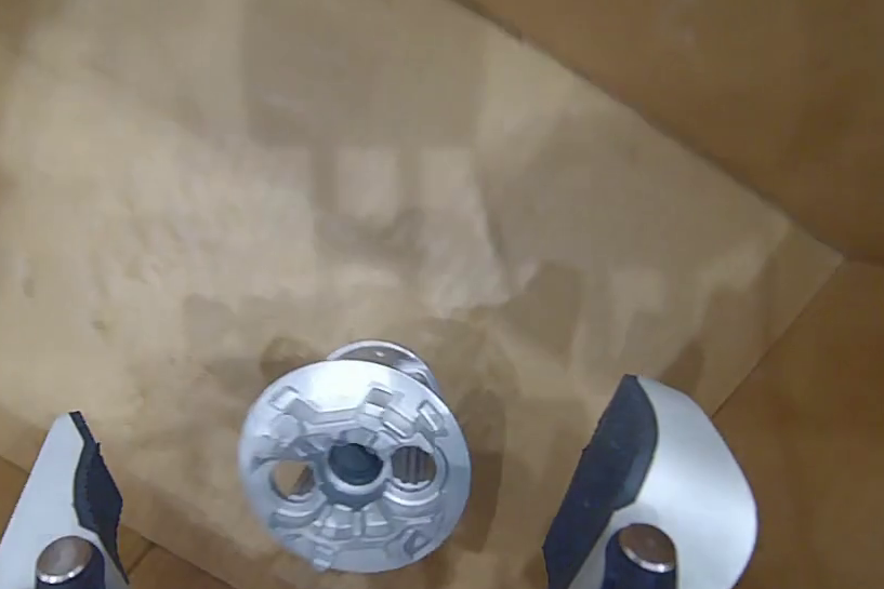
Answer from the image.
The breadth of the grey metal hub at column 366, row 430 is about 5.9 centimetres.
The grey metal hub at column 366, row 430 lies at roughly 12.9 centimetres from the camera.
